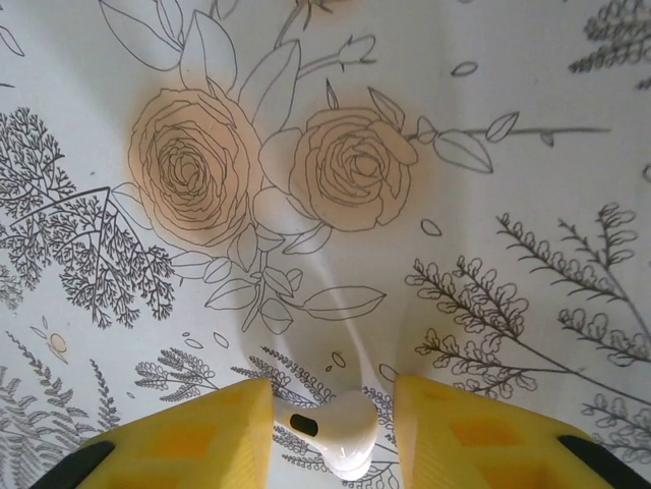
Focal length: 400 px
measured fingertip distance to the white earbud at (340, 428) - 0.7 cm
